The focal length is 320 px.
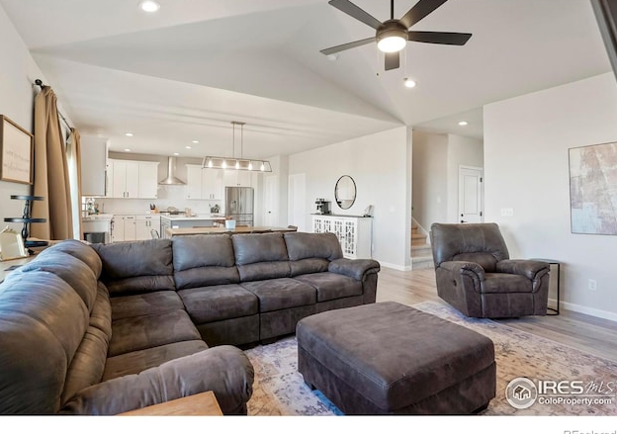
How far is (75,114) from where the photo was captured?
5.09 metres

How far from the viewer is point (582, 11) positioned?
2.97 metres

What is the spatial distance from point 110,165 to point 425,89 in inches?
311

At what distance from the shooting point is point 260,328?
279 centimetres

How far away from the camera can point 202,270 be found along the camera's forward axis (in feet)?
10.2

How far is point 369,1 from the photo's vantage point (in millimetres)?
3415

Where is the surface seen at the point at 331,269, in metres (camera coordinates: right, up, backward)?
(0.27, -0.61, -3.66)

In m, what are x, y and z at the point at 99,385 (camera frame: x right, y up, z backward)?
(-0.76, -0.61, -1.16)

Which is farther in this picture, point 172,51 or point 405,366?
point 172,51

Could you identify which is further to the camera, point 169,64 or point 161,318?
point 169,64

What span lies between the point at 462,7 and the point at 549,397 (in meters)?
3.51

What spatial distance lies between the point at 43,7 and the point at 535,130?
5306 mm

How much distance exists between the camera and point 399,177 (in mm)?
5969

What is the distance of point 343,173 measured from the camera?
738 cm

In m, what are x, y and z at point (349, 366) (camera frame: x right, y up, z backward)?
(0.22, -0.80, -1.70)

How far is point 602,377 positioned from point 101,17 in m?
4.88

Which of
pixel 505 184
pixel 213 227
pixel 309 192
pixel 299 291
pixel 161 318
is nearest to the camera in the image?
pixel 161 318

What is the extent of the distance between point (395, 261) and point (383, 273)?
0.51 m

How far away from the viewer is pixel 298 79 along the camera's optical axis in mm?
4780

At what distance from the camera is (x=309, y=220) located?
8.60 meters

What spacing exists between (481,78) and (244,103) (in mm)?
3205

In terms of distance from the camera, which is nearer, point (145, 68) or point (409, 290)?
point (145, 68)

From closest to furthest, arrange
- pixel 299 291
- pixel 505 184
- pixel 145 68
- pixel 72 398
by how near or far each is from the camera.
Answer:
pixel 72 398
pixel 299 291
pixel 145 68
pixel 505 184
